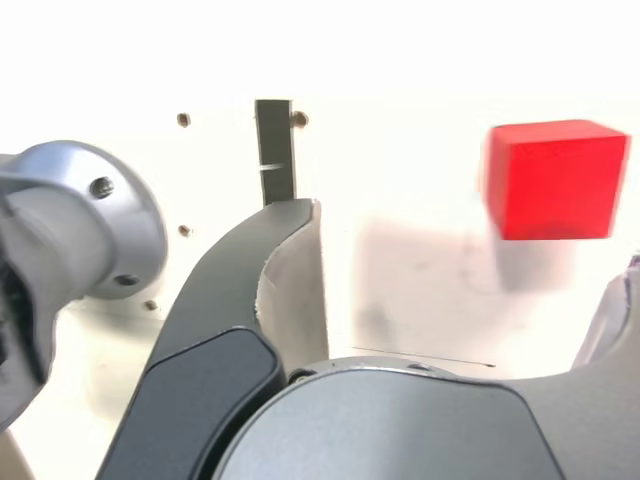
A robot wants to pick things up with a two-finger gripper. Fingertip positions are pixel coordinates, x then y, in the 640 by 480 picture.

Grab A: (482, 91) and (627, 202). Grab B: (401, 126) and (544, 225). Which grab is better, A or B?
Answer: A

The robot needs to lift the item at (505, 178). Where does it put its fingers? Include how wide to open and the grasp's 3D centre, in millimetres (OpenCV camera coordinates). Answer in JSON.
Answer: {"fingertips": [[503, 252], [606, 72]], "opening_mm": 86, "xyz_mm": [104, -30, 174]}

